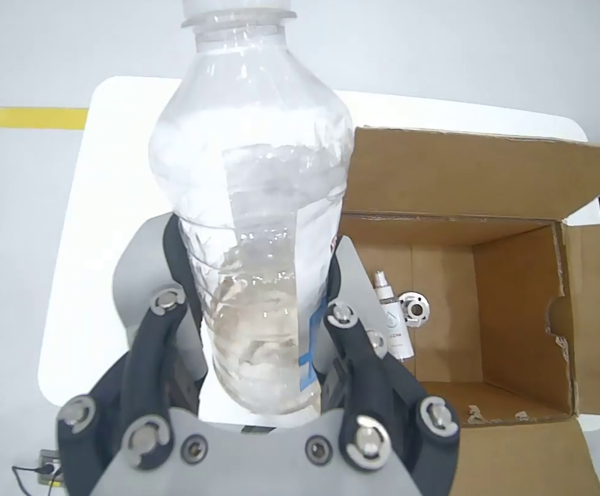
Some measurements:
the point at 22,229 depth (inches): 38.0
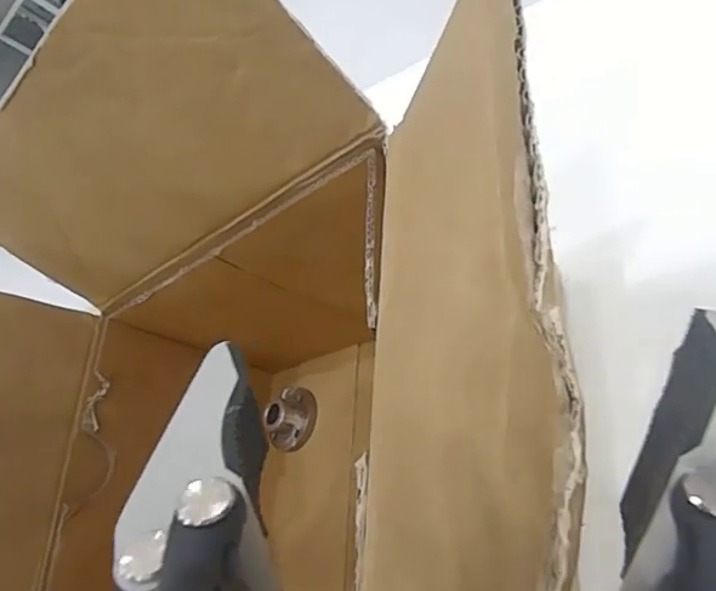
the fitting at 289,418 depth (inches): 19.9
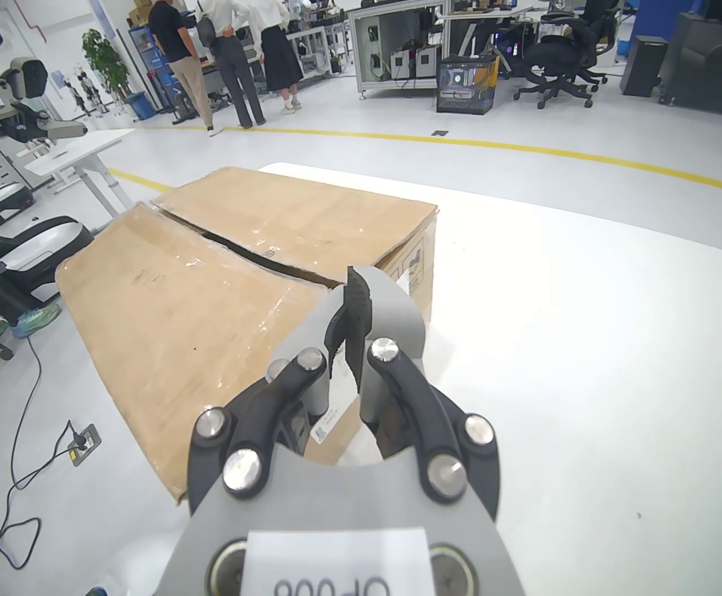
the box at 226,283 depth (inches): 7.6
